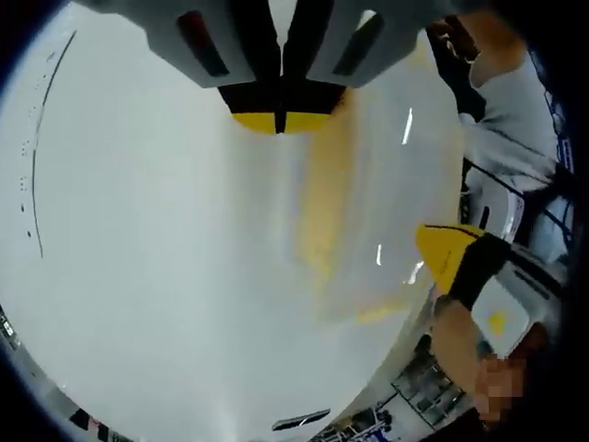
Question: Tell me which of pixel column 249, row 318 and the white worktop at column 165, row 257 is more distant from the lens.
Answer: pixel column 249, row 318

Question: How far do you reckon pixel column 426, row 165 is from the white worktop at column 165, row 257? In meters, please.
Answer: 0.323

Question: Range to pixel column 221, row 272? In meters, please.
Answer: 0.155

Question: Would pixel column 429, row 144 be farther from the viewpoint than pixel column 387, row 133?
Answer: Yes

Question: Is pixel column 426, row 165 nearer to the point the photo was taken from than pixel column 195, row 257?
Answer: No

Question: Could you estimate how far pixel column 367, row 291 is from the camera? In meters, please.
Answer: 0.218

